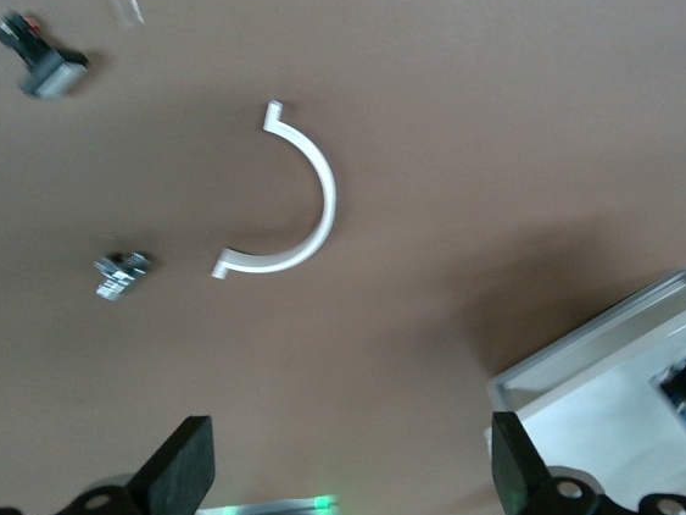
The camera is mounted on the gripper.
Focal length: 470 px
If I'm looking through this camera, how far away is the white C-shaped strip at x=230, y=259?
around 50.3 cm
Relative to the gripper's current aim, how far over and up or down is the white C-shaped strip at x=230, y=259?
15.5 cm to the left, 1.8 cm up
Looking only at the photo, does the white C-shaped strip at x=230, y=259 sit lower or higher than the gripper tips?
higher
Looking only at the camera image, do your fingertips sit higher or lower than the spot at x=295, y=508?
higher
